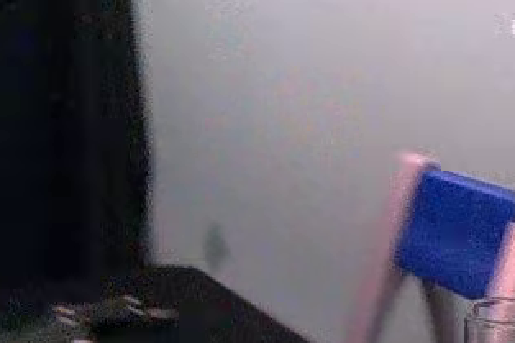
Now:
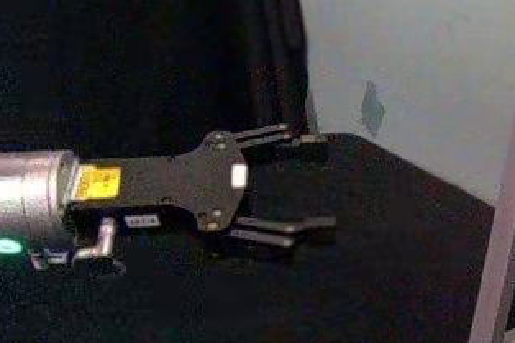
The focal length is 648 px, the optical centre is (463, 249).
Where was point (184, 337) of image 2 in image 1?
out of view
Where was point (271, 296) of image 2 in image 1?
out of view
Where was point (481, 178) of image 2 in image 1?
[321, 328]
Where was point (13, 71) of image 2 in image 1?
out of view
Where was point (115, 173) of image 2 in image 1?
out of view
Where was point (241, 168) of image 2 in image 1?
out of view
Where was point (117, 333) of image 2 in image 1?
out of view
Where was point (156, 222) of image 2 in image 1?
out of view
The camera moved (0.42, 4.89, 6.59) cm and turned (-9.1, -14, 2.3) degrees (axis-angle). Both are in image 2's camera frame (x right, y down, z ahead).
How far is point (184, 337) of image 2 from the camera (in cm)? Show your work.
Match in image 1: out of view, so can't triangulate
Depth ~ 47.7 cm
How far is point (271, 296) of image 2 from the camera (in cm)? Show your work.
Match in image 1: out of view, so can't triangulate
Depth ~ 52.7 cm
